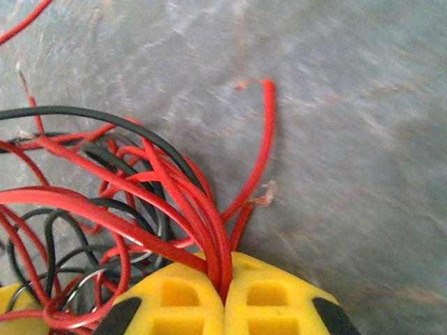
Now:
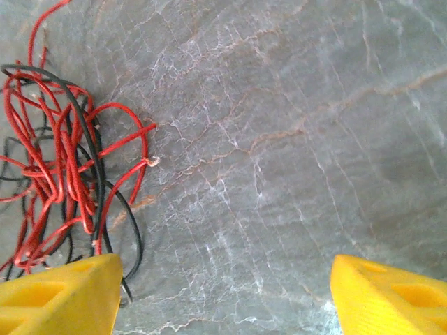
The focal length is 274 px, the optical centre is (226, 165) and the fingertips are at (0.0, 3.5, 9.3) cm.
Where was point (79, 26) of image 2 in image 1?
[64, 40]
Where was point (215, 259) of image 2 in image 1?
out of view
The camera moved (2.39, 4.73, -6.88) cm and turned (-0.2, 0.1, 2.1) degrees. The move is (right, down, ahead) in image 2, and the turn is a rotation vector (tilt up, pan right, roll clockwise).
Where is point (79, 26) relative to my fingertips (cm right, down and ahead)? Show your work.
Match in image 1: (64, 40)
Lens distortion: small
Corrected for the turn = (64, 40) rotated by (0.2, -0.1, -2.1) degrees = (59, 45)
Shift in x = 59 − 79 = -20 px
Pixels from centre = 59 − 226 = -167 px
Depth = (focal length × move right − pixels from centre × move ahead) ÷ shift = (274 × 2.39 − (-167) × (-6.88)) ÷ (-20) = (654.86 − 1148.96) ÷ (-20) = -494.1 ÷ (-20) = 24.7 cm
Right of the camera ≈ -13.3 cm
Down from the camera ≈ -12.7 cm
Offset = (right, down, depth) − fingertips = (-13.3, -12.7, 24.7) − (0.0, 3.5, 9.3) = (-13.3, -16.2, 15.4) cm
Between the fingers? no
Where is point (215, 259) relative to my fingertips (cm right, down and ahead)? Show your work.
Match in image 1: out of view, so can't triangulate
Estimated depth ≈ 15.9 cm
Right of the camera = (x − centre x) × depth ÷ focal length = (215 − 226) × 15.9 ÷ 274 = -0.6 cm
Down from the camera = (y − centre y) × depth ÷ focal length = (259 − 165) × 15.9 ÷ 274 = 5.5 cm
Offset = (right, down, depth) − fingertips = (-0.6, 5.5, 15.9) − (0.0, 3.5, 9.3) = (-0.6, 2.0, 6.6) cm
Between the fingers? no
